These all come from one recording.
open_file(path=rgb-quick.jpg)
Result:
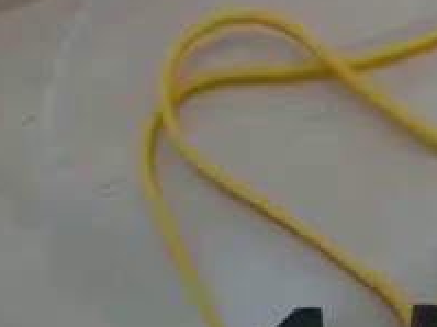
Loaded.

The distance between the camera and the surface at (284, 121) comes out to 12.7cm.
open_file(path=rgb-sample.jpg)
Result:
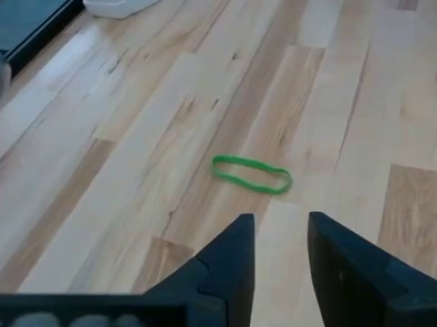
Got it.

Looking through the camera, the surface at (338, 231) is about 8.8cm away.
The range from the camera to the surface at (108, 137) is 38.9cm.
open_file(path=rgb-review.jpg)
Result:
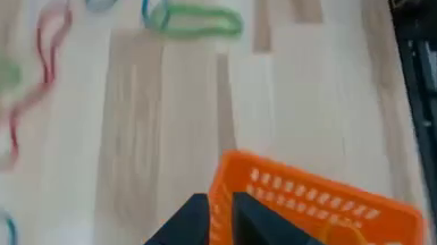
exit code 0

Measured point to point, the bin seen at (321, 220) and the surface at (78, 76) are 21.6cm apart.
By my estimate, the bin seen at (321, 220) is 24.0cm from the camera.
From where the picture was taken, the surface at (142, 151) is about 27.3cm away.
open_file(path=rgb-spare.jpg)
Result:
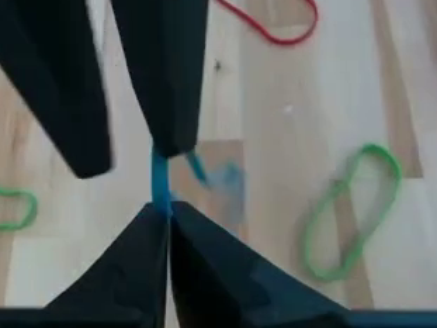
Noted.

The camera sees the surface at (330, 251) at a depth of 24.0cm.
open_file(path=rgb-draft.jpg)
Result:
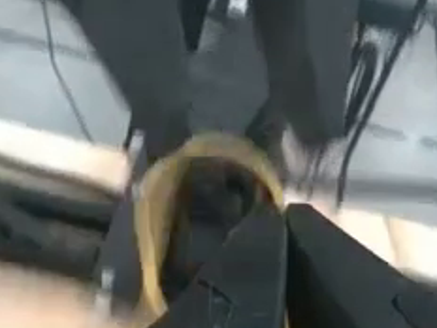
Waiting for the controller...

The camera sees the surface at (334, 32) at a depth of 9.9cm.
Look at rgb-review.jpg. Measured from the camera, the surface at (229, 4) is 32.0cm away.
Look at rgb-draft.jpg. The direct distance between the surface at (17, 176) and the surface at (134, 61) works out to 44.1cm.
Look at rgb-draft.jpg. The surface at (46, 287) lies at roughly 42.3cm from the camera.
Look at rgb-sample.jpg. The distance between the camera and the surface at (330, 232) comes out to 8.7cm.
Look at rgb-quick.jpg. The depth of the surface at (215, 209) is 12.2cm.
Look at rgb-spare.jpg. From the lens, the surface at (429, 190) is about 24.8cm away.
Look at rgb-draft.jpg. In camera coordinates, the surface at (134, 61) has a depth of 9.2cm.
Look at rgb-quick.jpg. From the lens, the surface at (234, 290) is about 11.6cm away.
